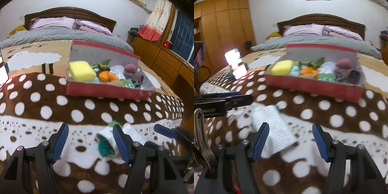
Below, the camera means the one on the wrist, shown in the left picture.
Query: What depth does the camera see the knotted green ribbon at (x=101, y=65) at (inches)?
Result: about 10.4 in
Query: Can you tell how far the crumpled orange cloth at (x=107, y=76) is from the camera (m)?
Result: about 0.266 m
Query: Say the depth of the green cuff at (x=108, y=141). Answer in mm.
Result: about 131 mm
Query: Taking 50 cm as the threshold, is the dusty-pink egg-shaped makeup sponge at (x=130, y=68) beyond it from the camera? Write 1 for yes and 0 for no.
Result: 0
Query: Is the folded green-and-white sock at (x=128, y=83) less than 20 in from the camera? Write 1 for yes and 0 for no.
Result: 1
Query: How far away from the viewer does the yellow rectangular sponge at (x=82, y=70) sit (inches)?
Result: about 8.4 in
